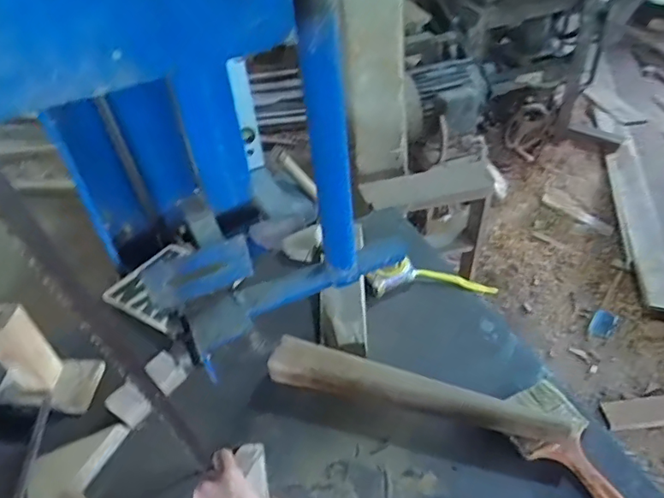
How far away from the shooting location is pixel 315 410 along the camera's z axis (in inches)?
25.85

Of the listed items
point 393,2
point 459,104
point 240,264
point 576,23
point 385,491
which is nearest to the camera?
point 240,264

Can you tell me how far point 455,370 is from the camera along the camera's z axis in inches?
28.92

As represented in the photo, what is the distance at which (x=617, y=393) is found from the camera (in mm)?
1461

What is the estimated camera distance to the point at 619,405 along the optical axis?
1433mm

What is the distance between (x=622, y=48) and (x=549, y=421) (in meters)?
2.202

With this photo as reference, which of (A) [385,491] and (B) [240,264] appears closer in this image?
(B) [240,264]

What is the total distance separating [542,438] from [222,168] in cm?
67.8

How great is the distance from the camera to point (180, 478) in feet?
1.983

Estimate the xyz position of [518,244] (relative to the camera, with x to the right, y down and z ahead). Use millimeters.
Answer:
(671, -17, 1899)

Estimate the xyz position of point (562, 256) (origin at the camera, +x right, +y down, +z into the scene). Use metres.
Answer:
(0.805, 0.025, 1.839)

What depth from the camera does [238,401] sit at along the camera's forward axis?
0.705 m

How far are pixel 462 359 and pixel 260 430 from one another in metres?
0.295

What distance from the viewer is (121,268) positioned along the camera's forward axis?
975 mm

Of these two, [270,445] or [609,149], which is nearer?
[270,445]

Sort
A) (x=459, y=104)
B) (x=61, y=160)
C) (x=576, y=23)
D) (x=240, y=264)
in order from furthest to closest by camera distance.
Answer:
(x=576, y=23), (x=459, y=104), (x=61, y=160), (x=240, y=264)

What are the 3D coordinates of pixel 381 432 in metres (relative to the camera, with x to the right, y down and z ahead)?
(0.059, 0.221, 0.631)

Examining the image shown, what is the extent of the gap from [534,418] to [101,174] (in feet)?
2.541

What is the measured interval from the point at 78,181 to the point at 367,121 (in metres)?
0.766

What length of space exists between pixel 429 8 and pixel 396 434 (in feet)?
5.312

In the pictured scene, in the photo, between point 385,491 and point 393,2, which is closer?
point 385,491

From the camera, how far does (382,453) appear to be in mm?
617

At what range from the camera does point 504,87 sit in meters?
1.973
